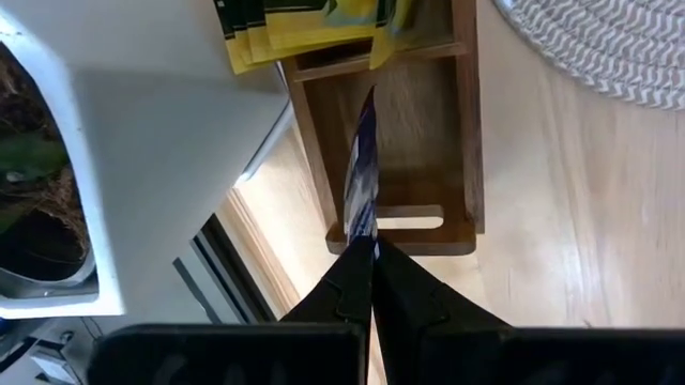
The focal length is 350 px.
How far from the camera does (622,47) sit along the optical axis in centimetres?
14.2

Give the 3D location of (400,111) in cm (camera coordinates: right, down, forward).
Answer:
(2.8, -4.3, 17.7)

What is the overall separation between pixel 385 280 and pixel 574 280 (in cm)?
18.0

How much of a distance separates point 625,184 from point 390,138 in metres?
0.120

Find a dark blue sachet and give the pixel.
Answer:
(362, 175)

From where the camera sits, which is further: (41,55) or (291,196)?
(291,196)

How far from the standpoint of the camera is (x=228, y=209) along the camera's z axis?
264 mm

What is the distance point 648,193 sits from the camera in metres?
0.170

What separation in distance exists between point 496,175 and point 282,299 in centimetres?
20.2

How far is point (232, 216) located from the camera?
267 millimetres

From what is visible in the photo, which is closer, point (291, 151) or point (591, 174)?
point (591, 174)

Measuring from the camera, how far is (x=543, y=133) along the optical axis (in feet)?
0.563

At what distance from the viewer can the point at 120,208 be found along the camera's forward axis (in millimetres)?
93

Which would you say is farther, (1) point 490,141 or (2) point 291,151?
(2) point 291,151

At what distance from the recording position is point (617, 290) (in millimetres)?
199

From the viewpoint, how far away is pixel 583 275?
0.201 m

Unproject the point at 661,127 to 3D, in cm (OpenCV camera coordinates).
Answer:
(14.3, -3.0, 15.5)

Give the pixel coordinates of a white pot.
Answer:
[161, 139]
